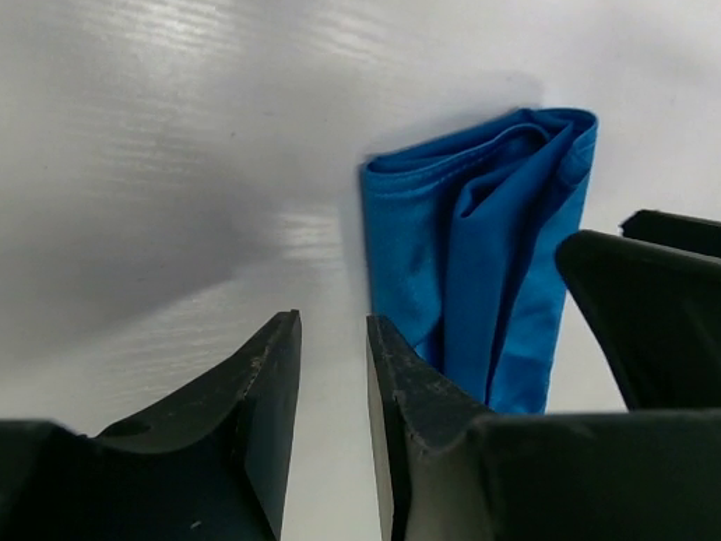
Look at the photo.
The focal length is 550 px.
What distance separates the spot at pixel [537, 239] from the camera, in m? It's roughly 0.191 m from the lens.
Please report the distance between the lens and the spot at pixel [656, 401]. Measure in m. Approximately 0.135 m.
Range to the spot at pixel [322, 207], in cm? 17.0 cm from the camera.
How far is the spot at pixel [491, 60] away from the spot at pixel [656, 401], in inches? Approximately 4.7 in.
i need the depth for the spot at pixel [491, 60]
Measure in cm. Looks like 18.7 cm.
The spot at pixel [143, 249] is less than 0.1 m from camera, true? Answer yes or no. no
